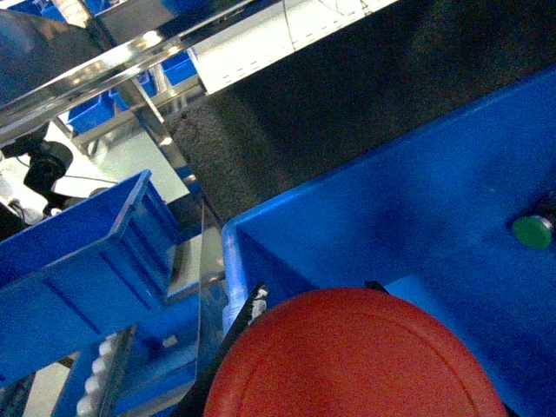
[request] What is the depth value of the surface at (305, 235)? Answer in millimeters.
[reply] 364 mm
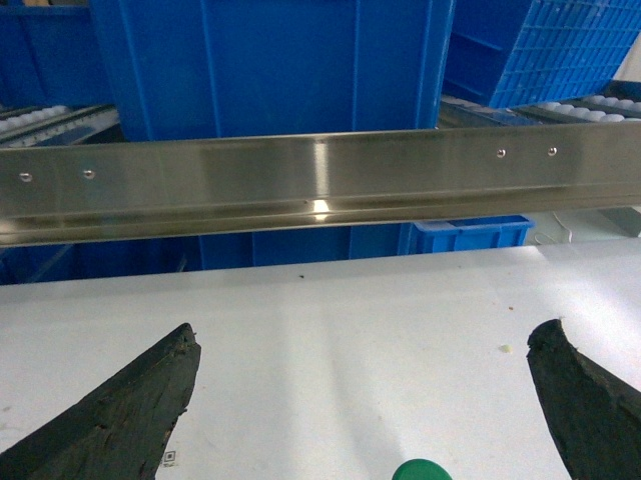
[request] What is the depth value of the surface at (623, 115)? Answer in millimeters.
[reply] 723 mm
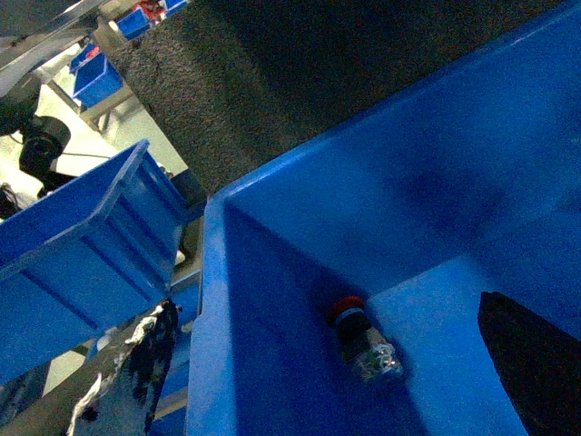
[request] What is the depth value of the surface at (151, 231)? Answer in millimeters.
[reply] 602 mm
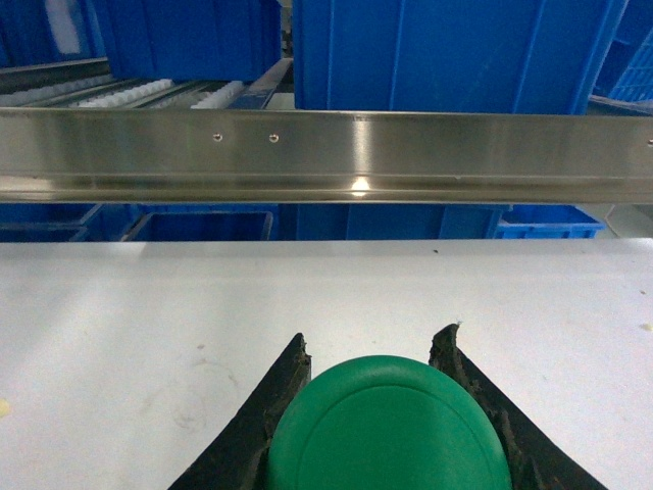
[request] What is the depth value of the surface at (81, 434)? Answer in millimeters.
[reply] 322 mm
